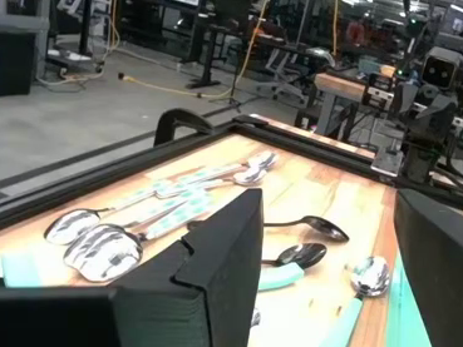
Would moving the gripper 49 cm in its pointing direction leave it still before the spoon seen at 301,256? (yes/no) no
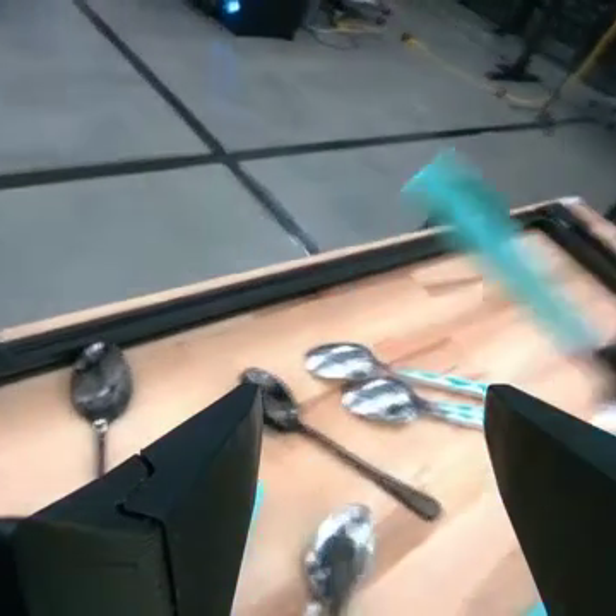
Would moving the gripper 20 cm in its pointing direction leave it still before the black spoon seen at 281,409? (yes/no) yes
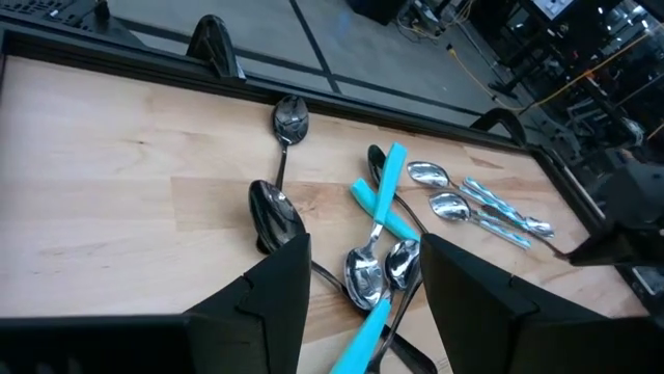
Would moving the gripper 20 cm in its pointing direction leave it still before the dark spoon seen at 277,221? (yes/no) no
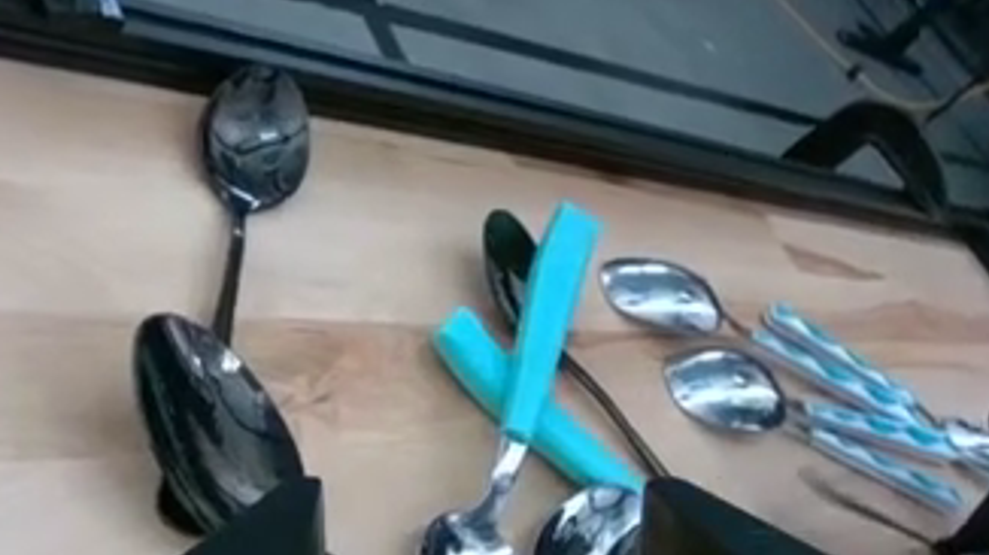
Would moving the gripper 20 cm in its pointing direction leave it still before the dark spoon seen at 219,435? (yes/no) no
